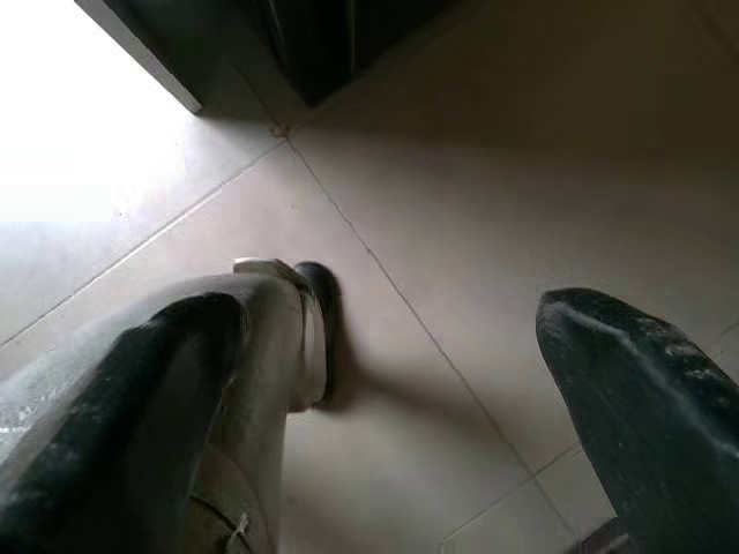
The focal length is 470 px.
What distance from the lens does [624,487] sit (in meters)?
0.075

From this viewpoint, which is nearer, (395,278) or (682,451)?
(682,451)

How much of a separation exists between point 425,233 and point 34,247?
0.562m

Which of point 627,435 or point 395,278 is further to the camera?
point 395,278

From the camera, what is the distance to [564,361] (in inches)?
3.59

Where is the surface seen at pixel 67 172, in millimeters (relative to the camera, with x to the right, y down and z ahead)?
(-433, -143, 669)

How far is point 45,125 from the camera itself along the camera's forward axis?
0.669 m

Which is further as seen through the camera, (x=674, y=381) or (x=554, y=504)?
(x=554, y=504)

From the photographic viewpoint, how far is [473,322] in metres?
0.647

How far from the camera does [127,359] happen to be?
0.067m

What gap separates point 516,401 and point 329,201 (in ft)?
1.235

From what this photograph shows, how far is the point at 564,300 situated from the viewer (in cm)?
9.0

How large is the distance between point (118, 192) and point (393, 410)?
49.2 centimetres

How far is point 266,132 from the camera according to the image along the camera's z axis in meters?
0.649

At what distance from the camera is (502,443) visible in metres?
0.651

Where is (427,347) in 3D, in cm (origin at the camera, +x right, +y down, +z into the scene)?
(7.9, 10.4, 64.6)

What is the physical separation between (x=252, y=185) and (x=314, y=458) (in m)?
0.390

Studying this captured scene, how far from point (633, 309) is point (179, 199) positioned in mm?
665

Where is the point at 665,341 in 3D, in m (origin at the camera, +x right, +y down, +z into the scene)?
(0.043, 0.010, 0.069)

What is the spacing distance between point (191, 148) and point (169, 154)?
3.2cm

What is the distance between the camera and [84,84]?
66.6 centimetres
